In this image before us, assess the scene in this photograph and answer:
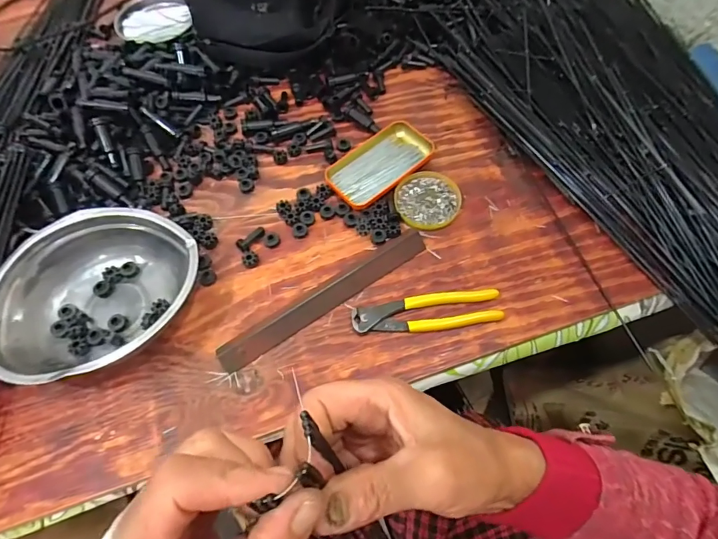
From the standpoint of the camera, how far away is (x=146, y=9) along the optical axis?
0.782m

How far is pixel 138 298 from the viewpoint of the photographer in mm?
516

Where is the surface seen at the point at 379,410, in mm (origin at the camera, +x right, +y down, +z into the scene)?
(11, 74, 227)

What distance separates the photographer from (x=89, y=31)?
29.82 inches

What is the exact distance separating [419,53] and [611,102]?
294mm

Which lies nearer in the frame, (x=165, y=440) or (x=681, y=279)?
(x=165, y=440)

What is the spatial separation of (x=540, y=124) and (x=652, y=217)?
0.185m

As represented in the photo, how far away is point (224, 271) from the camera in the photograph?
52.9 cm

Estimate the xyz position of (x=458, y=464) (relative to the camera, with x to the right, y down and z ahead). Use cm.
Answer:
(4.8, 9.5, 21.0)

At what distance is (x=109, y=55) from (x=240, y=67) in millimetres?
229

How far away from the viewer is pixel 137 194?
574mm

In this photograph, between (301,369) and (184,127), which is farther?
(184,127)

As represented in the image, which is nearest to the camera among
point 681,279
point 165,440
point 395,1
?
point 165,440

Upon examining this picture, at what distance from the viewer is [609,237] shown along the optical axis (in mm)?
527

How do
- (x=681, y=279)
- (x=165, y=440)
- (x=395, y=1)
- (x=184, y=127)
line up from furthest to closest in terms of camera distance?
(x=395, y=1) → (x=184, y=127) → (x=681, y=279) → (x=165, y=440)

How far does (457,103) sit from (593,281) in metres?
0.325

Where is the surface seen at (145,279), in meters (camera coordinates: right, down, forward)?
(-0.256, 0.011, 0.528)

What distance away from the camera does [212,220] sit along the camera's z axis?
1.855ft

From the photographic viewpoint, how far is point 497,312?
18.53 inches

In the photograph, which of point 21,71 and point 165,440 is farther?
point 21,71

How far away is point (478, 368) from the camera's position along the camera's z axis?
1.601 ft

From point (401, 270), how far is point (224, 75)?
0.400 meters

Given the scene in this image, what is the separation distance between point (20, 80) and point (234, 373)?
0.617 meters
